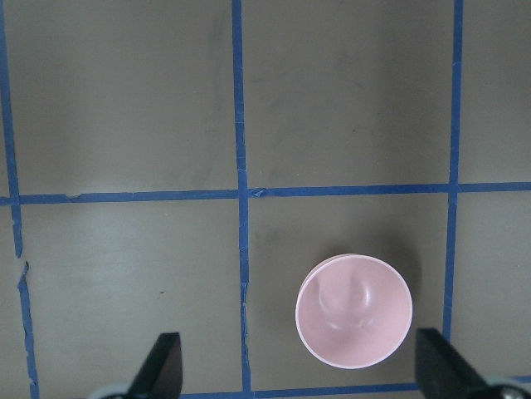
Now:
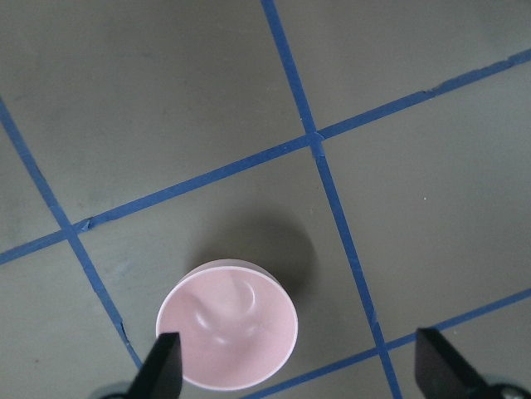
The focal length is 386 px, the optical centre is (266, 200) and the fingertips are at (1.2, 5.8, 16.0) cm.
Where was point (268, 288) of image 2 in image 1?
[390, 291]
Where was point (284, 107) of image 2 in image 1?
[440, 157]
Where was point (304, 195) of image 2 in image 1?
[430, 230]
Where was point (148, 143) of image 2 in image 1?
[333, 148]
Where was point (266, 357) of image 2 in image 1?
[367, 350]
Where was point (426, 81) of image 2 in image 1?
out of view
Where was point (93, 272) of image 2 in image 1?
[245, 232]
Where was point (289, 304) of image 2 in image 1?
[407, 311]
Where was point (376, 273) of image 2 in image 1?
[461, 315]
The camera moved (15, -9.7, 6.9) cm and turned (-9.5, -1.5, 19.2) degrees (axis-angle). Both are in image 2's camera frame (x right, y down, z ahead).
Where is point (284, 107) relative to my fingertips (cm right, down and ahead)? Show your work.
Same point in image 1: (440, 157)
Lens distortion: small
Corrected for the turn = (440, 157) rotated by (9.5, 1.5, -19.2) degrees = (424, 30)
Shift in x = 424 − 284 = 140 px
Pixels from centre = 424 − 266 = 158 px
Depth = (focal length × move right − pixels from centre × move ahead) / shift = (386 × 15 − 158 × 6.9) / 140 = (5790 − 1090.2) / 140 = 4699.8 / 140 = 33.6 cm
Right of the camera = (x − centre x) × depth / focal length = (284 − 266) × 33.6 / 386 = 1.6 cm
Down from the camera = (y − centre y) × depth / focal length = (107 − 200) × 33.6 / 386 = -8.1 cm
Offset = (right, down, depth) − fingertips = (1.6, -8.1, 33.6) − (1.2, 5.8, 16.0) = (0.4, -13.9, 17.6) cm
Between the fingers? no
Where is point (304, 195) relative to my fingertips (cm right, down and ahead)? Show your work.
Same point in image 1: (430, 230)
Lens distortion: small
Corrected for the turn = (430, 230) rotated by (9.5, 1.5, -19.2) degrees = (434, 108)
Shift in x = 434 − 304 = 130 px
Pixels from centre = 434 − 266 = 168 px
Depth = (focal length × move right − pixels from centre × move ahead) / shift = (386 × 15 − 168 × 6.9) / 130 = (5790 − 1159.2) / 130 = 4630.8 / 130 = 35.6 cm
Right of the camera = (x − centre x) × depth / focal length = (304 − 266) × 35.6 / 386 = 3.5 cm
Down from the camera = (y − centre y) × depth / focal length = (195 − 200) × 35.6 / 386 = -0.5 cm
Offset = (right, down, depth) − fingertips = (3.5, -0.5, 35.6) − (1.2, 5.8, 16.0) = (2.3, -6.3, 19.6) cm
Between the fingers? no
